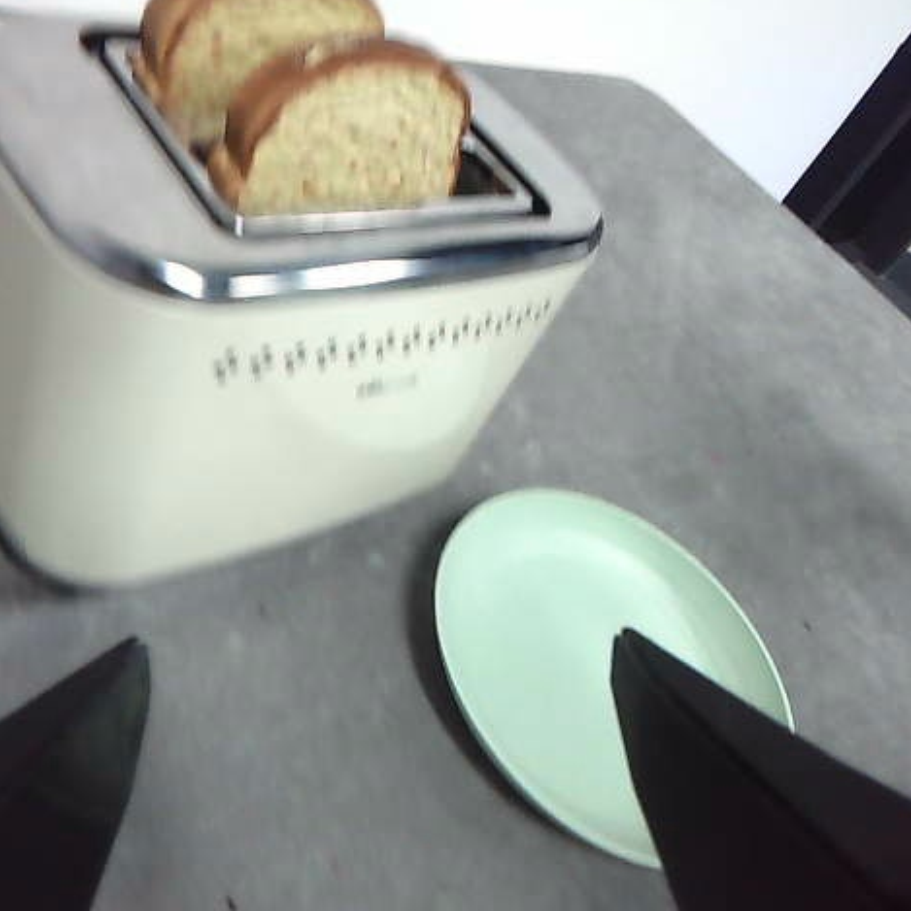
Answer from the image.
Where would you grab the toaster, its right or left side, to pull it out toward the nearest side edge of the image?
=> left
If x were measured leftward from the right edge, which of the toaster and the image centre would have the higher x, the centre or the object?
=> the object
